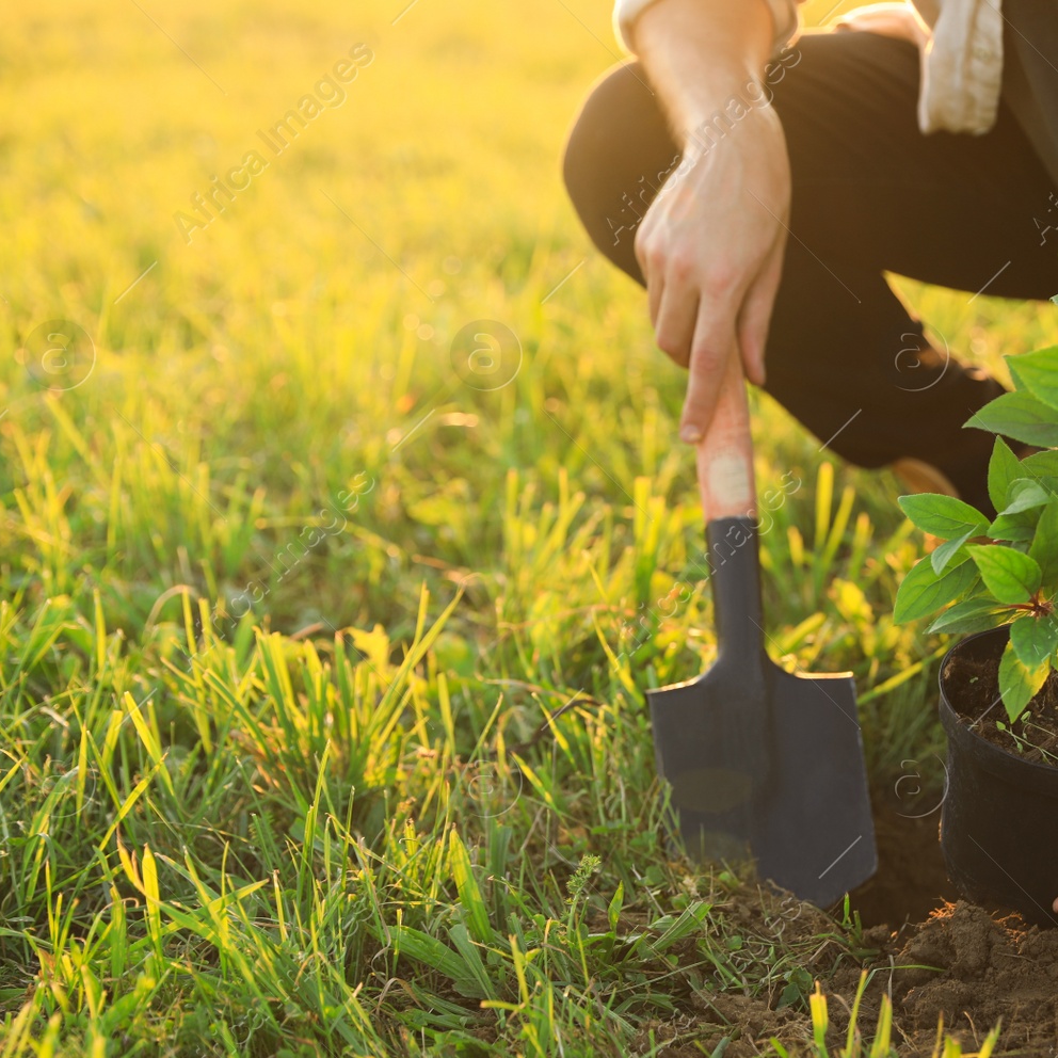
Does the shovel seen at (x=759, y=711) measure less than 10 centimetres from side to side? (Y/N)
N

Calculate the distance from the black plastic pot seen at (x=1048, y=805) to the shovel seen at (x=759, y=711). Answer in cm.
~24 centimetres

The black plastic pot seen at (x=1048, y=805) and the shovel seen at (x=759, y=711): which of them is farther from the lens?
The shovel is more distant.

